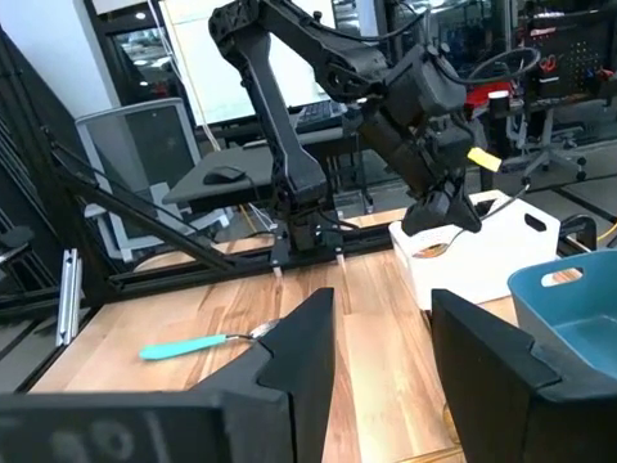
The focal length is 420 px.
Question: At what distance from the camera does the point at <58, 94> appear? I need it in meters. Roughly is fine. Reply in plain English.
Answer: Seen from the camera, the point at <58, 94> lies at a depth of 3.20 m.

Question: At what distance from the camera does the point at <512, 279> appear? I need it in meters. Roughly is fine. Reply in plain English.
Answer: Seen from the camera, the point at <512, 279> lies at a depth of 0.40 m.

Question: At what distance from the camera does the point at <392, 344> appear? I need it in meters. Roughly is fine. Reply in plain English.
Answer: Seen from the camera, the point at <392, 344> lies at a depth of 0.48 m.

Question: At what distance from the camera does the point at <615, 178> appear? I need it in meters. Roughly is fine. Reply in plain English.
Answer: Seen from the camera, the point at <615, 178> lies at a depth of 2.85 m.

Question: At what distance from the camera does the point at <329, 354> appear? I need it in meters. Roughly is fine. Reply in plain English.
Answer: Seen from the camera, the point at <329, 354> lies at a depth of 0.09 m.

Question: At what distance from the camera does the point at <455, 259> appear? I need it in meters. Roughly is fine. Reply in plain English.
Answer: Seen from the camera, the point at <455, 259> lies at a depth of 0.48 m.

